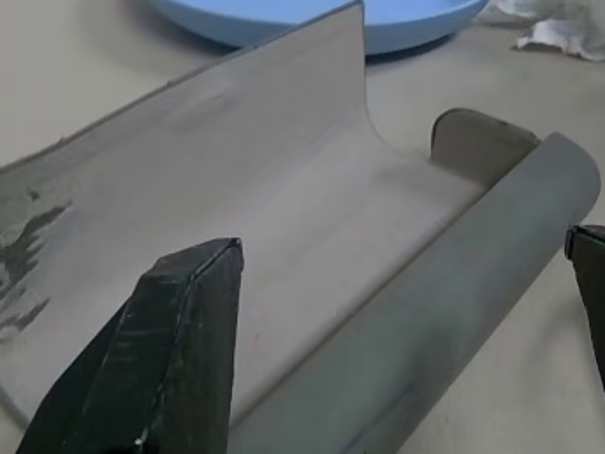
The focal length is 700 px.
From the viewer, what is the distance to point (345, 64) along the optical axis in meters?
0.217

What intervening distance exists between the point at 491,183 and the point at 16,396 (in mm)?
145

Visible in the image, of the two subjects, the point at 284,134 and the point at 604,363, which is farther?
the point at 284,134

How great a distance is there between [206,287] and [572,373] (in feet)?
0.404

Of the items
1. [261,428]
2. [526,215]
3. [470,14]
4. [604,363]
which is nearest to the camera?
[604,363]

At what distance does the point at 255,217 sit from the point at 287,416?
8.9 centimetres

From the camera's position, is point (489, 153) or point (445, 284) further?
point (489, 153)

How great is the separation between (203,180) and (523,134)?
0.305ft

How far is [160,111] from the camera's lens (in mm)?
161

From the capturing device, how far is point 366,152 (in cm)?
23.8

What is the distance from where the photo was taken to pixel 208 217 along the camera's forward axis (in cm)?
19.6

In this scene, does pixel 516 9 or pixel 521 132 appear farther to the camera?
pixel 516 9

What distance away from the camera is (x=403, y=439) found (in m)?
0.140

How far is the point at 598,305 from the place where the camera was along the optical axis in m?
0.096

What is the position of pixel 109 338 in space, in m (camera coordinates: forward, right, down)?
(0.073, -0.019, 0.011)

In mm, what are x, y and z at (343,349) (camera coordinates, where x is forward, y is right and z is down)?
(140, 8, 24)

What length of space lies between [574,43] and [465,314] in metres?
0.209

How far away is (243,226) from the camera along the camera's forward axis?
0.206m

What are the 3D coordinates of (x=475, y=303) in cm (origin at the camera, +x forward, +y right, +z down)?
(15.4, 3.9, 1.7)

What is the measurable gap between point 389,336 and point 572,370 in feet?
0.204

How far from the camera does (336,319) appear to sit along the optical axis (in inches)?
7.19

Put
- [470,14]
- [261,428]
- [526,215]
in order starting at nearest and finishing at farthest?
[261,428]
[526,215]
[470,14]

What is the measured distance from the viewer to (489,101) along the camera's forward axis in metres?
0.280
